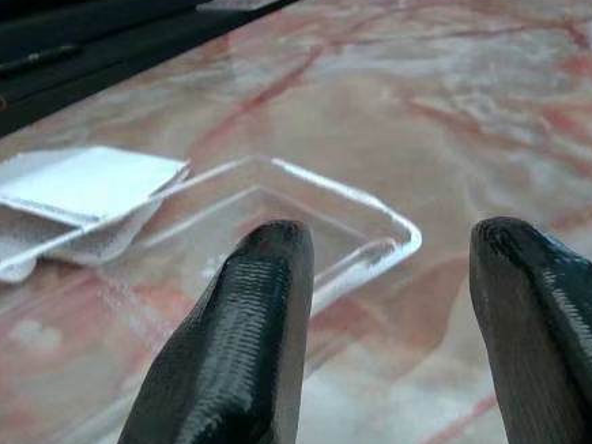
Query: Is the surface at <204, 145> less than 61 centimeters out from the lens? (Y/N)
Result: Y
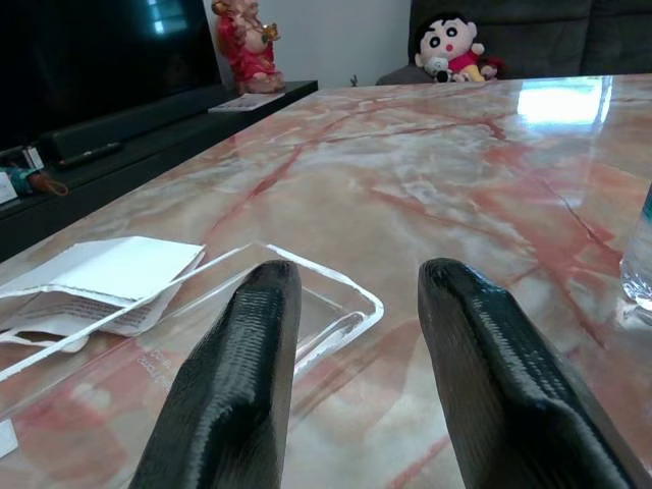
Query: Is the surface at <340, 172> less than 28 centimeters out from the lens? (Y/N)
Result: N
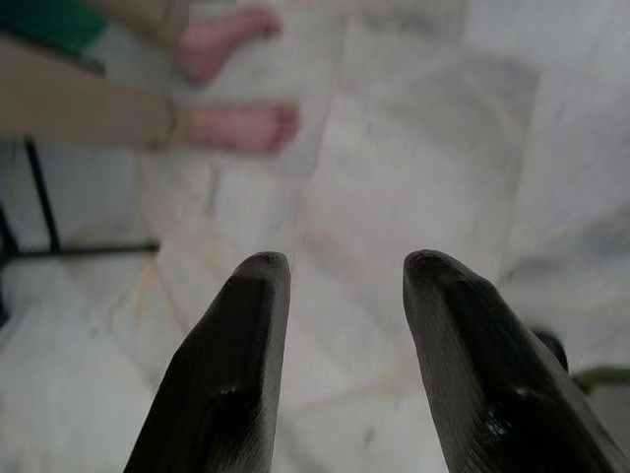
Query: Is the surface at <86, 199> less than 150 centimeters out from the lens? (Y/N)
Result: Y
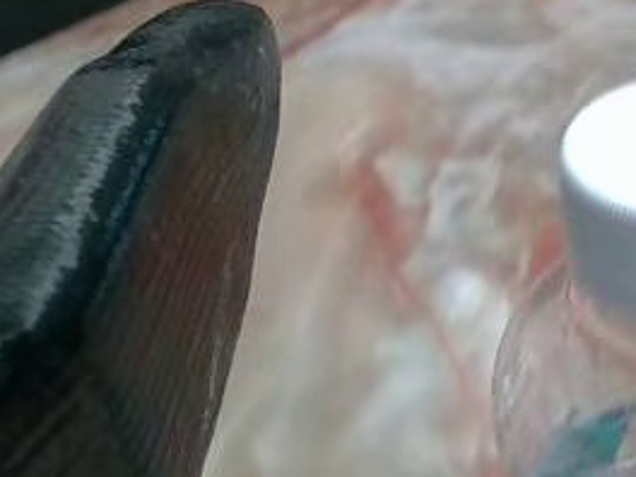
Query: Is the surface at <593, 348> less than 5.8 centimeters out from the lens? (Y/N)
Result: N
